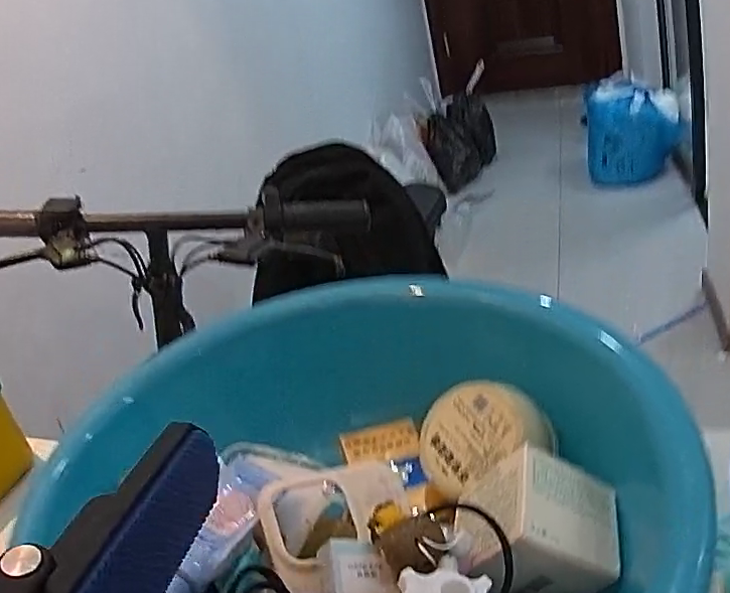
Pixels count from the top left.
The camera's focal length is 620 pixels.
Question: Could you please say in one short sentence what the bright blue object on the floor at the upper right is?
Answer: It is a full blue plastic bag.

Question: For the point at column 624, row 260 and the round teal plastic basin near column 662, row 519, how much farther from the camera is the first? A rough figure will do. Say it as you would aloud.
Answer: one hundred sixty-nine centimetres

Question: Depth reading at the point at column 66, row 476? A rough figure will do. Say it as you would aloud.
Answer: thirty-two centimetres

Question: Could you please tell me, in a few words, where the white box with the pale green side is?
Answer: In the teal basin

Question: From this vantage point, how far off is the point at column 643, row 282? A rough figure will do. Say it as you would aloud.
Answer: one hundred seventy-six centimetres

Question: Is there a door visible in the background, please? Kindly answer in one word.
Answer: Yes

